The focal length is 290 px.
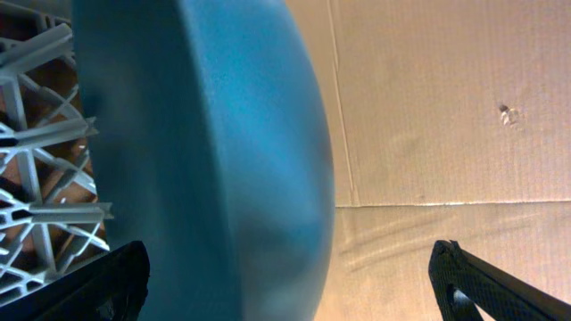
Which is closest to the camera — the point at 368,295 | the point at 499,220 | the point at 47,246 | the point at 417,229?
the point at 47,246

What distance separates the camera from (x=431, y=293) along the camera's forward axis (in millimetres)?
421

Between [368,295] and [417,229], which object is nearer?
[417,229]

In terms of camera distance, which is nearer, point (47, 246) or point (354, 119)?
point (47, 246)

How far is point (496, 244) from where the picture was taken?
14.63 inches

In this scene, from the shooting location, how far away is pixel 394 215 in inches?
16.68

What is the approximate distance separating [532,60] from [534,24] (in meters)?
0.037

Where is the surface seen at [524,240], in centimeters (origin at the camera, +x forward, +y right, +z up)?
(35.8, 30.1, -10.1)

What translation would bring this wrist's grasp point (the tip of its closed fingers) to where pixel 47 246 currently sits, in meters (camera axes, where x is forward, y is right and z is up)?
(0.118, -0.175, -0.030)

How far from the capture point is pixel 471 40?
0.341 metres

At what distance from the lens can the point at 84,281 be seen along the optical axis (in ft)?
0.220

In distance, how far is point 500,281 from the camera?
0.218ft

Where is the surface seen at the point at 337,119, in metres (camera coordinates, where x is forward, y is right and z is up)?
(0.434, 0.082, 0.060)

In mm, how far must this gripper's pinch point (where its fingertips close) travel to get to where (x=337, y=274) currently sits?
429

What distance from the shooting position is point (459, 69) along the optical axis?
0.351 m

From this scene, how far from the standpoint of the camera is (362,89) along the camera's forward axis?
408 mm

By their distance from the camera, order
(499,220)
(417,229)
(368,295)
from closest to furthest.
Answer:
(499,220), (417,229), (368,295)

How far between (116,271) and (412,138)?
1.275ft

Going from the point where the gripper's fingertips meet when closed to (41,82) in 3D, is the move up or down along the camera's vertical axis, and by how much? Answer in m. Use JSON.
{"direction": "up", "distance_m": 0.095}

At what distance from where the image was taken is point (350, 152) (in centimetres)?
43.5

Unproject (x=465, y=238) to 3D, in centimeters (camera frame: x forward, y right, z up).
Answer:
(38.7, 24.6, -10.7)

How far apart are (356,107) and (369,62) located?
0.206 ft

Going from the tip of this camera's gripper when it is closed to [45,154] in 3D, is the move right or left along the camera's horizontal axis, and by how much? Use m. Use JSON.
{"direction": "left", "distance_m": 0.181}

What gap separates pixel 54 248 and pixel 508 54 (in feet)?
1.593

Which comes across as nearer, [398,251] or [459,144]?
[459,144]

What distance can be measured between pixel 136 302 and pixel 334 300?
18.57 inches

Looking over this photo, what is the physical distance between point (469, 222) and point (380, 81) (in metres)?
0.222
